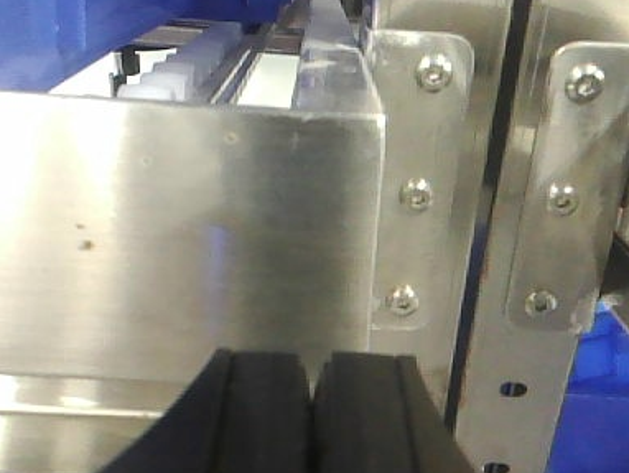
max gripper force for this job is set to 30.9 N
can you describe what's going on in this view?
the camera is looking closely at a shiny metal frame, with a broad flat panel on the left and upright plates with round-headed fasteners on the right. there are bright blue surfaces in the background and some pale parts in a channel behind the panel. two dark gripper fingers poke in from the bottom edge.
When you look at this photo, can you tell me which of the two, point [41, 134] or the point @ [512, 320], is positioned farther away from the camera that took it?
The point @ [512, 320]
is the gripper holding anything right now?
nothing that i can see
Please tell me the depth of point [381, 131] as seen from the camera.
About 187 mm
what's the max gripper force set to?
30.9 N
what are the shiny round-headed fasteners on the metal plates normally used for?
they're screws or bolts, used to clamp parts together.
Can you tell if point [142, 122] is closer to the camera than point [389, 27]?
Yep
Which sits closer to the camera, point [501, 365] or point [51, 368], in this frame?
Point [51, 368]
